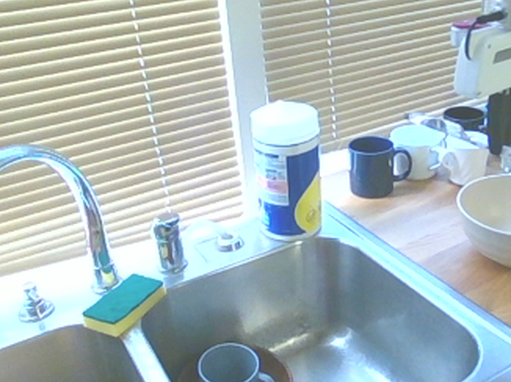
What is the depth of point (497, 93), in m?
0.782
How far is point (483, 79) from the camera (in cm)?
73.3
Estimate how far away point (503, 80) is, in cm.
76.2
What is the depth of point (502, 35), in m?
0.732
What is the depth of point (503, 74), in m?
0.758
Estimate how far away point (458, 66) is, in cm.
73.0
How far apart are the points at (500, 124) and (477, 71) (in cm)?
11.5
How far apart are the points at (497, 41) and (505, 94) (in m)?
0.086
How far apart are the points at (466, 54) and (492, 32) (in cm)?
4.2
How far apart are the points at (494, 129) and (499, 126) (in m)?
0.010
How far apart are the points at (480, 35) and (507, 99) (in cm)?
11.7
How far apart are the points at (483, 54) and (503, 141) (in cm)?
15.2
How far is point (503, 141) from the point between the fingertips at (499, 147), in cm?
2.0
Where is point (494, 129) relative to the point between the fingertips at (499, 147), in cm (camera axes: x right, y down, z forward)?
-1.3, -2.5, -2.1
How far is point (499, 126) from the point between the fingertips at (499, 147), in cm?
4.2
